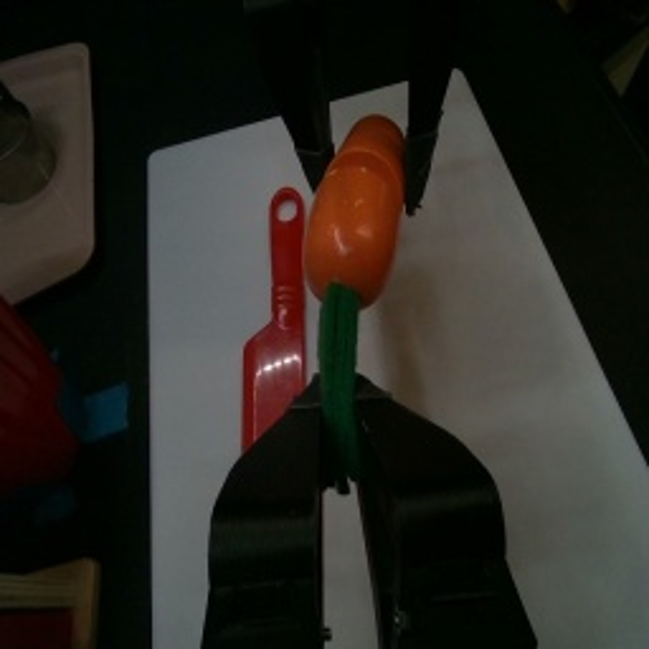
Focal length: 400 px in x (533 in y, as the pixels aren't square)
Straight-line distance, pixel column 140, row 323 to the white board near column 546, row 330: 27.2 cm.
A string stretched from pixel column 581, row 181 to pixel column 193, row 328 would measure 29.9 cm.
Of pixel column 67, row 31 and the white board near column 546, row 330, the one farther from the camera is pixel column 67, row 31.
From where the picture was taken, pixel column 112, row 589 is about 21.5 cm away.
The range from the camera to pixel column 282, row 226 is 28.3 cm.
Measured point to point, pixel column 257, row 247 and pixel column 112, row 589 are 18.2 cm apart.
Pixel column 140, row 323 lies at roughly 27.4 cm from the camera.
Along the camera's viewing axis, pixel column 257, row 247 is 29.0 cm out.
